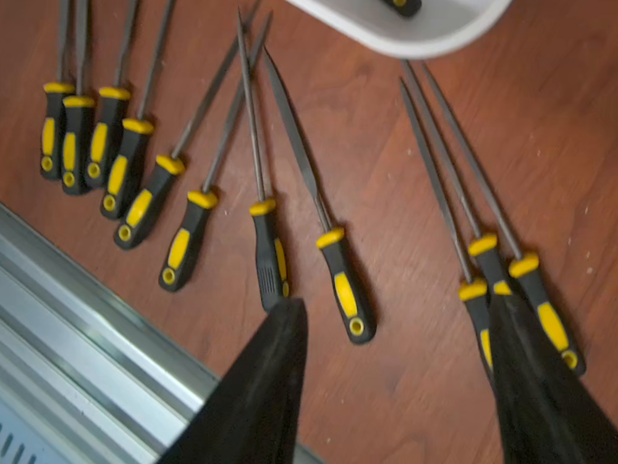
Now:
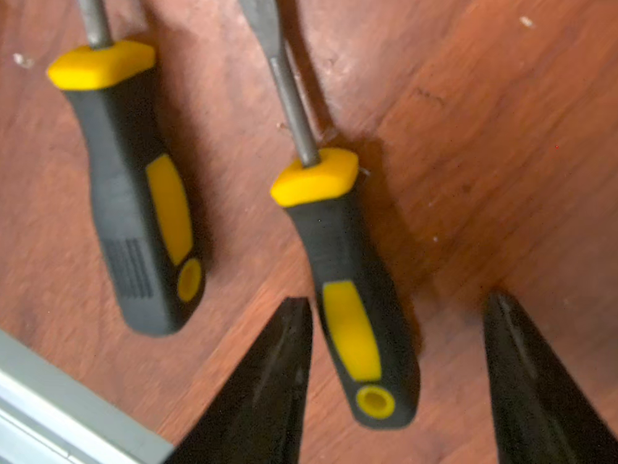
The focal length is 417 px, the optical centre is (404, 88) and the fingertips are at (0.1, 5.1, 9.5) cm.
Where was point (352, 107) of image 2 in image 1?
[341, 212]
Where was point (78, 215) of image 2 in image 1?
[238, 277]
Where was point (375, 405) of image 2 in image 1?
[356, 328]
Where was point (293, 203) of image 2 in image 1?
[323, 246]
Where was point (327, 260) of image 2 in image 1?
[335, 265]
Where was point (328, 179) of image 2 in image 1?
[334, 235]
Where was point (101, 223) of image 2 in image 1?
[257, 263]
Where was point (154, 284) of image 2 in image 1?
[274, 286]
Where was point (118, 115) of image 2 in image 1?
[267, 222]
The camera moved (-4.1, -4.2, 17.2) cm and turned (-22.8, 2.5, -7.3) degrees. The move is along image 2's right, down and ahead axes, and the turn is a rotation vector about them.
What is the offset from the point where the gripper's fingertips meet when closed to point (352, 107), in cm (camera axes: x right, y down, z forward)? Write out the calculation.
Same point in image 1: (341, 212)
Lens distortion: small, but non-square pixels can throw off triangulation
Estimated depth ≈ 8.3 cm
Right of the camera = (x - centre x) × depth / focal length = (352 - 404) × 8.3 / 417 = -1.0 cm
Down from the camera = (y - centre y) × depth / focal length = (107 - 88) × 8.3 / 417 = 0.4 cm
From the fingertips = (right, down, depth) - fingertips = (-1.0, 0.4, 8.3) - (0.1, 5.1, 9.5) = (-1.1, -4.7, -1.2) cm
Would the fingertips close on that exact spot? no
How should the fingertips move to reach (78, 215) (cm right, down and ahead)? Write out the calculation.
Same point in image 1: (238, 277)
Lens distortion: small
Without the rotation = (238, 277) rotated by (22.8, -2.5, 7.3) degrees = (220, 80)
Shift in x = 220 - 78 = 142 px
Pixels from centre = 220 - 404 = -184 px
Depth = (focal length × move right - pixels from centre × move ahead) / shift = (417 × (-4.1) - (-184) × 17.2) / 142 = (-1709.7 - (-3164.8)) / 142 = 1455.1 / 142 = 10.2 cm
Right of the camera ≈ -8.0 cm
Down from the camera ≈ 2.9 cm
From the fingertips = (right, down, depth) - fingertips = (-8.0, 2.9, 10.2) - (0.1, 5.1, 9.5) = (-8.1, -2.2, 0.7) cm
Would the fingertips close on that exact spot? no
